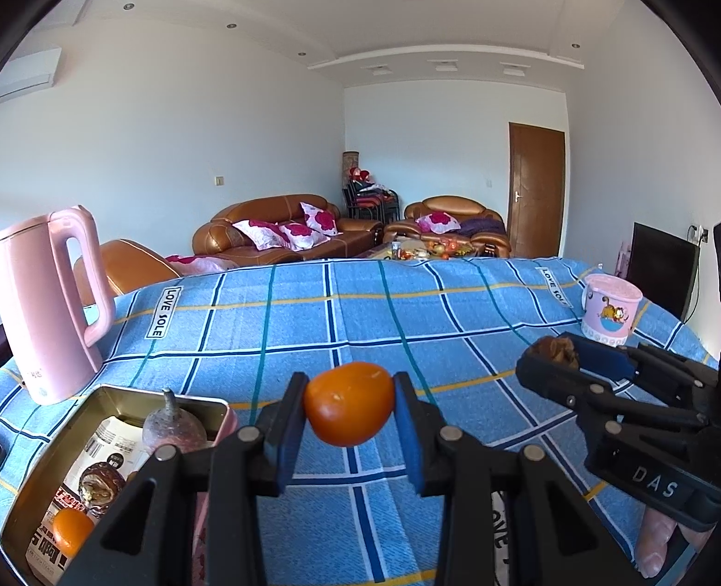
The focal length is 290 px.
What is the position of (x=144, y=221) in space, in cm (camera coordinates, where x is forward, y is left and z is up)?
(172.7, 171.4, 60.0)

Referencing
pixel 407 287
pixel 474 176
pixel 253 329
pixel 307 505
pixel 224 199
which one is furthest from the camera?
pixel 474 176

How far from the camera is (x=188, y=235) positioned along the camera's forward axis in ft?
7.052

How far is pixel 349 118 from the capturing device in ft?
13.308

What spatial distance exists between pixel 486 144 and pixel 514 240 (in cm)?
149.4

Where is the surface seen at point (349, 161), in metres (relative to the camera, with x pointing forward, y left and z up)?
(4.262, 0.158, 2.140)

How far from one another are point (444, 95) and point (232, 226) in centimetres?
359.5

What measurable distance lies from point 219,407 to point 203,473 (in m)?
0.116

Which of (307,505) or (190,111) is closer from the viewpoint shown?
(307,505)

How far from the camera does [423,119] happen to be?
3.650 metres

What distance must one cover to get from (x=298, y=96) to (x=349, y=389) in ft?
13.238

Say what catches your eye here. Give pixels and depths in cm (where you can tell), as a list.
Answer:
- blue checked tablecloth (358, 316): 33.8 cm
- purple fruit (173, 430): 13.7 cm
- brown fruit (97, 490)
- metal tin (48, 469)
- orange fruit (349, 403): 9.5 cm
- pink kettle (48, 302)

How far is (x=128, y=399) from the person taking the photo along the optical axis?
16.3cm

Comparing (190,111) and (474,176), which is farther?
(474,176)

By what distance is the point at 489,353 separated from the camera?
0.952ft

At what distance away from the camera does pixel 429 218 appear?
3348 millimetres

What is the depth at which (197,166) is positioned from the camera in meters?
2.075

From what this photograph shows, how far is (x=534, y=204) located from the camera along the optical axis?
3.456m
